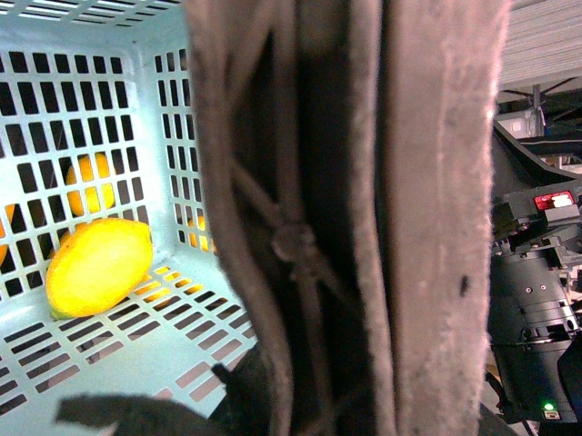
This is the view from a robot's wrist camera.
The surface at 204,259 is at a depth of 13.4 inches.
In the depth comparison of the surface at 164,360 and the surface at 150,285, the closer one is the surface at 164,360.
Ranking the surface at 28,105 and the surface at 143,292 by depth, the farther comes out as the surface at 143,292.
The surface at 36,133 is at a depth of 10.3 inches.
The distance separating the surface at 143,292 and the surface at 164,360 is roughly 3.6 inches.
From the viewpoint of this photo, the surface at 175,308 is 11.9 inches away.
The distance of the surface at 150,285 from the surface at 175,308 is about 1.7 inches.
